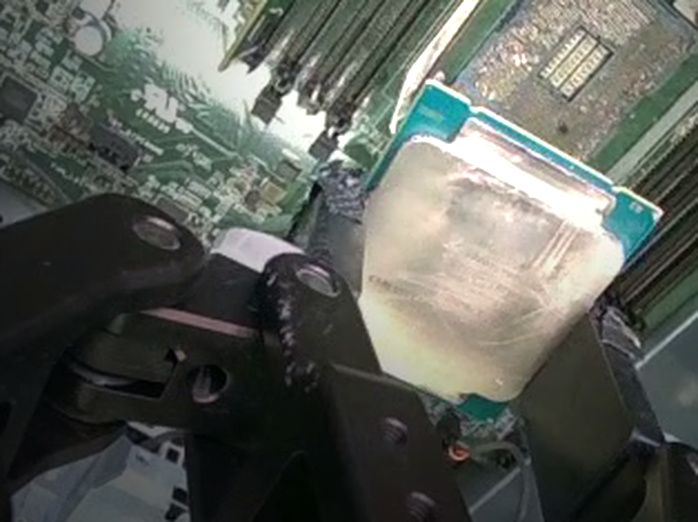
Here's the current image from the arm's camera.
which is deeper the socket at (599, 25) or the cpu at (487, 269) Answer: It's the socket.
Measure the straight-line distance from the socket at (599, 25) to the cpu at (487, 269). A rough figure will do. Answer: It comes to 14 centimetres.
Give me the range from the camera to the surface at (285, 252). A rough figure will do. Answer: 12 centimetres from the camera.
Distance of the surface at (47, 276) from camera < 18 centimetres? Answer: yes
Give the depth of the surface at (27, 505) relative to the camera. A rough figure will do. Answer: 29 centimetres from the camera.
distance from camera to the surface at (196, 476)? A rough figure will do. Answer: The surface at (196, 476) sits about 11 centimetres away.
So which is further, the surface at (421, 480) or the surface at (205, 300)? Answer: The surface at (205, 300), it's more distant.
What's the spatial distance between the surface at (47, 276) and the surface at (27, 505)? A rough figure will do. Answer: Estimated: 23 centimetres.
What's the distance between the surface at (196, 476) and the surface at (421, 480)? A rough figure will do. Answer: That's roughly 4 centimetres.
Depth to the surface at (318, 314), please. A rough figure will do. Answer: Maybe 11 centimetres.
